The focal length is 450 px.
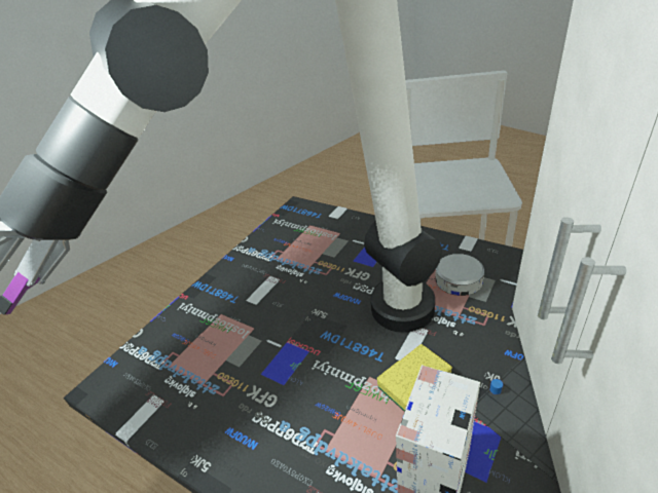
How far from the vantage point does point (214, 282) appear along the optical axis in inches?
36.05

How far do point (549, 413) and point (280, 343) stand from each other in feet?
1.36

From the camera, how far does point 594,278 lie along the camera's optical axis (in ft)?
1.44

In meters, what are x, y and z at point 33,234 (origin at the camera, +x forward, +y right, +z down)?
(0.391, -0.259, -0.010)

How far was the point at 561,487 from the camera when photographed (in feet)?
1.75

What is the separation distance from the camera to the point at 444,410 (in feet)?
1.54

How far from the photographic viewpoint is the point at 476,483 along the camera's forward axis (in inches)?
22.01

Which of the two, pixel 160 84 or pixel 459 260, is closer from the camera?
pixel 160 84

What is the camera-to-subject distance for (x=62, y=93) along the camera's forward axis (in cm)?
208.6

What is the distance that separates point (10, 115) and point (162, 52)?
2.10m

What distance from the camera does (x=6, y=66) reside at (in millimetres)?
1907

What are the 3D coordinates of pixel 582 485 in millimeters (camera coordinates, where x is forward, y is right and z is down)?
(473, 264, 249)

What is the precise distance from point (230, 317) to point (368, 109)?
0.48m

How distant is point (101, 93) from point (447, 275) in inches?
24.30

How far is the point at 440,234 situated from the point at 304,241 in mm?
293

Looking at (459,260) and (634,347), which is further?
(459,260)

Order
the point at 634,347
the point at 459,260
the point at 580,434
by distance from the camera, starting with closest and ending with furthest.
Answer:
the point at 634,347, the point at 580,434, the point at 459,260

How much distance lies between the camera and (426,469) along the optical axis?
468 millimetres

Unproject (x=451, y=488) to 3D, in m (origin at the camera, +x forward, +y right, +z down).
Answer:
(0.468, 0.127, 0.251)

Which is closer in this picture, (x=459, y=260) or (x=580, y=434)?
(x=580, y=434)

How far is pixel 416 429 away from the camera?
0.46m

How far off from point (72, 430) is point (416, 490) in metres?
1.66

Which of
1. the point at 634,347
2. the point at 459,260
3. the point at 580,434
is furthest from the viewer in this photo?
the point at 459,260
